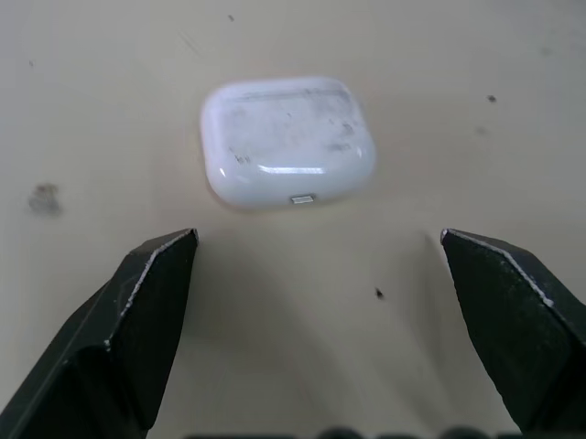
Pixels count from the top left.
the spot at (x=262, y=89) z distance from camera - 11.1 cm
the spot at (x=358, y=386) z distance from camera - 8.7 cm
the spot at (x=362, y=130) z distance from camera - 10.9 cm
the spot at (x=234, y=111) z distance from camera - 10.7 cm
